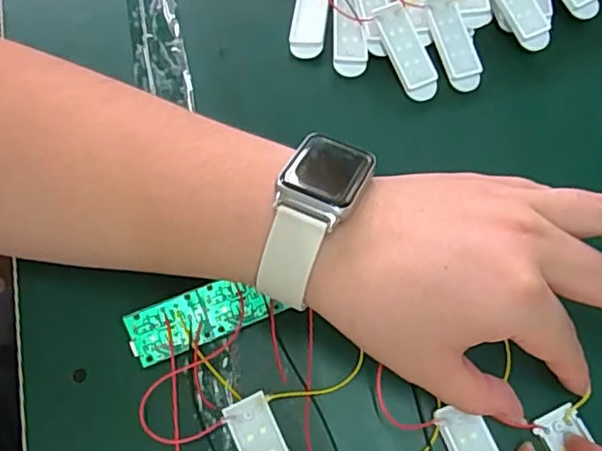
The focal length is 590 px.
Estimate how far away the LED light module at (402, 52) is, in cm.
34.4
